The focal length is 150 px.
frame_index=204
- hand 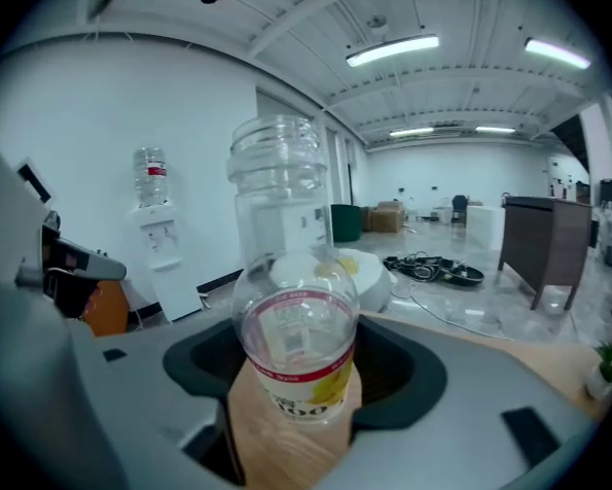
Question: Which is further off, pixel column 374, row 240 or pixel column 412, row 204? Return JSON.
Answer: {"estimate": "pixel column 412, row 204"}

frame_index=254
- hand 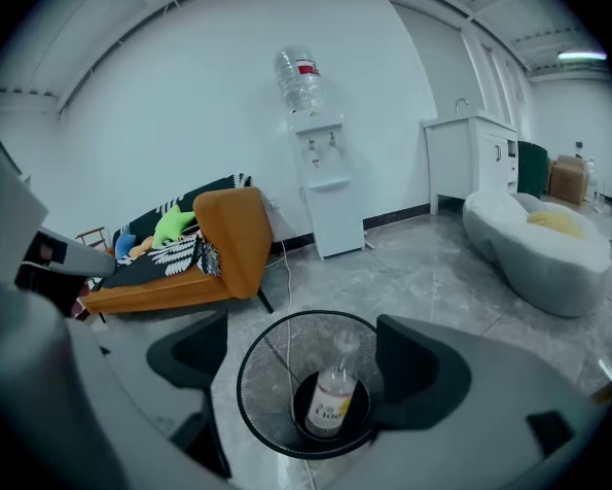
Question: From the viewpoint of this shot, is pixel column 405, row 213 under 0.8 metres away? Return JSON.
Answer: {"estimate": false}

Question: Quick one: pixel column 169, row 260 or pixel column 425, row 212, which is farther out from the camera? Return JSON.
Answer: {"estimate": "pixel column 425, row 212"}

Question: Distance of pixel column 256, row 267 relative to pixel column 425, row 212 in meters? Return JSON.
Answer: {"estimate_m": 1.44}

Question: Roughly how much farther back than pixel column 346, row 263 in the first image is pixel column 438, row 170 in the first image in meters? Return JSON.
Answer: {"estimate_m": 2.50}

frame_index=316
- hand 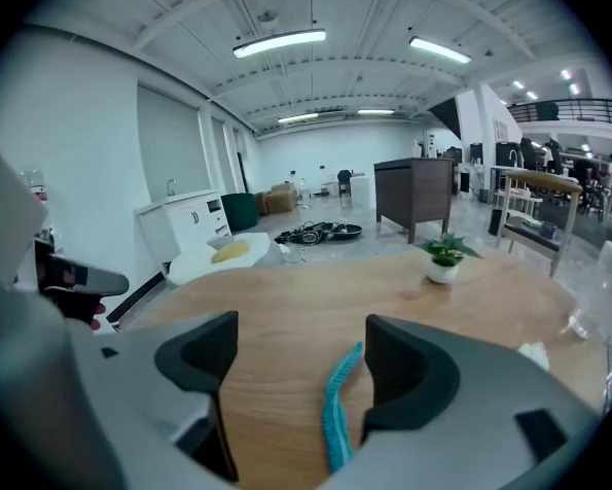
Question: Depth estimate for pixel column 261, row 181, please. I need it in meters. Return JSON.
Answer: {"estimate_m": 5.14}

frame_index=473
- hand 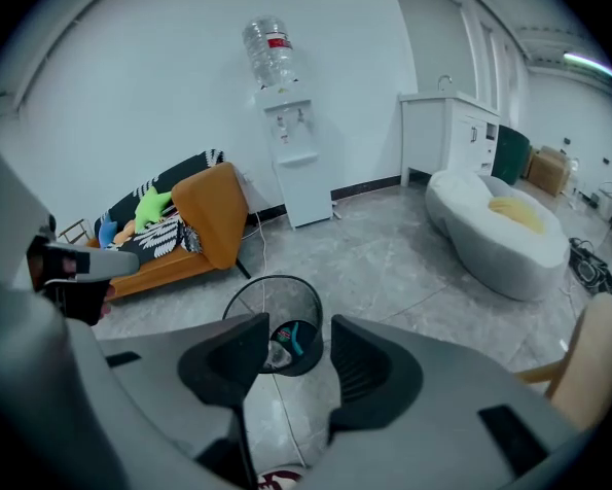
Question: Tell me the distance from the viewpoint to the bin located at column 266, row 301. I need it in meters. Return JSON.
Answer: {"estimate_m": 0.43}

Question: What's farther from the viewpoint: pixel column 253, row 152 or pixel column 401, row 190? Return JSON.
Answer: {"estimate": "pixel column 401, row 190"}

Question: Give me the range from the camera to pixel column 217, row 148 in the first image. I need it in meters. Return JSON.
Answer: {"estimate_m": 1.24}

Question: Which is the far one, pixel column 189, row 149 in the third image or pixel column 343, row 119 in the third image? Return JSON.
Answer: {"estimate": "pixel column 343, row 119 in the third image"}

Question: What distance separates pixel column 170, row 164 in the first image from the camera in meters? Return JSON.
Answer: {"estimate_m": 0.94}

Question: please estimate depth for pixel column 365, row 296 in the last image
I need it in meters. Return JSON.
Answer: {"estimate_m": 0.57}

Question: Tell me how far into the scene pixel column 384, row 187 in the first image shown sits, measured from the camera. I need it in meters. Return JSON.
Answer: {"estimate_m": 4.91}

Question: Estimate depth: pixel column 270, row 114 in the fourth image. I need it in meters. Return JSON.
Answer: {"estimate_m": 0.61}

